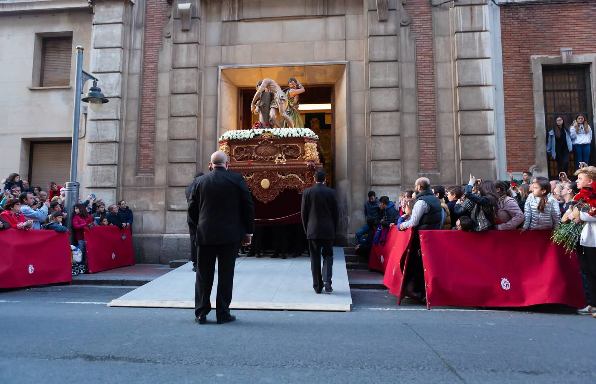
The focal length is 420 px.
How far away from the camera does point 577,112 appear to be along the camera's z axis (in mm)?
12789

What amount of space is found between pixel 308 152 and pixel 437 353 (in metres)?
7.10

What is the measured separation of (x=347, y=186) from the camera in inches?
499

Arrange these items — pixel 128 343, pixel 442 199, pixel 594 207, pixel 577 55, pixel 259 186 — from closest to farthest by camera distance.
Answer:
pixel 128 343 → pixel 594 207 → pixel 442 199 → pixel 259 186 → pixel 577 55

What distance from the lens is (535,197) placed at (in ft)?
20.9

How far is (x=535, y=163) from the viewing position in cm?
1242

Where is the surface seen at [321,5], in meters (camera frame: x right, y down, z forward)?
(0.76, -5.95, 13.38)

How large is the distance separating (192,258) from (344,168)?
19.7 ft

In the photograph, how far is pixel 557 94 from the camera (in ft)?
42.5

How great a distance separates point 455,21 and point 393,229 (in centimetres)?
757

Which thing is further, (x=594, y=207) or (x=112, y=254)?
(x=112, y=254)

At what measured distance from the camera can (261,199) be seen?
10.5m

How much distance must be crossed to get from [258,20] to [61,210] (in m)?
8.30

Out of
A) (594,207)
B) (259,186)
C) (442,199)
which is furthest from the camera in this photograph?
(259,186)

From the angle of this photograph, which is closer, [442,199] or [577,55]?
[442,199]

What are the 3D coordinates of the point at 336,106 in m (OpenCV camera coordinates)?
(1.28, -2.85, 13.93)

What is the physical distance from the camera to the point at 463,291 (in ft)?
20.9

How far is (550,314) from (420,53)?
914 centimetres

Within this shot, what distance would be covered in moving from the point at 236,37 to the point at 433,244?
33.3ft

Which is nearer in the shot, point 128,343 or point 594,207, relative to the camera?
point 128,343

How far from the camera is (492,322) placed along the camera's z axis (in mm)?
5355

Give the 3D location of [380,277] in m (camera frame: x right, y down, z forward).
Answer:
(1.79, 1.88, 9.16)

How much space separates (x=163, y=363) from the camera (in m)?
3.55
